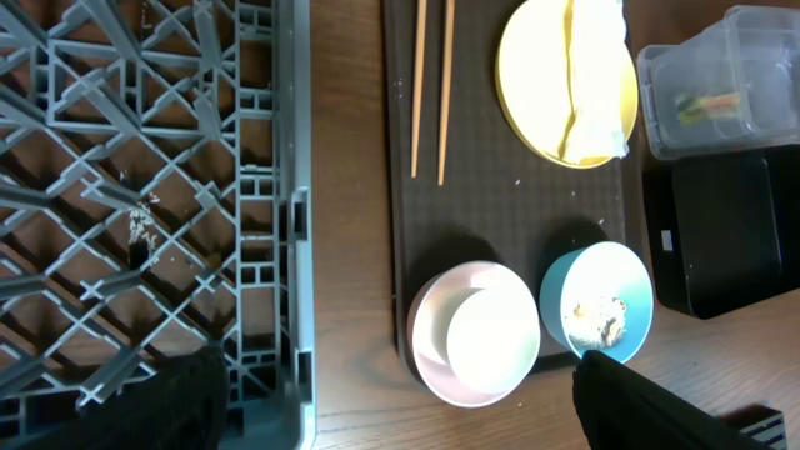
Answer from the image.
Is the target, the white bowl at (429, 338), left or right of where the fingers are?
Right

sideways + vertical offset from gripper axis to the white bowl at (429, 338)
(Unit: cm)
2.1 cm to the right, 14.9 cm down

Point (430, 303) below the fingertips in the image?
No

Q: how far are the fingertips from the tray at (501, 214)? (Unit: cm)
Approx. 32.7 cm

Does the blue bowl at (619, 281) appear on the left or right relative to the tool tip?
Right

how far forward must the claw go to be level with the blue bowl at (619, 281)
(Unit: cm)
Approx. 28.9 cm

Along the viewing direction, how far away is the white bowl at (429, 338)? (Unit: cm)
Approx. 32.1 cm

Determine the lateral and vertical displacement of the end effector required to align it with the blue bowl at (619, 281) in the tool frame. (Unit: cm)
23.0 cm to the right, 17.1 cm down

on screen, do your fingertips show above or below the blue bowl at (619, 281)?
Below

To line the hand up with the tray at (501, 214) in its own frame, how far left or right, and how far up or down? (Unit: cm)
9.8 cm to the right, 9.6 cm down

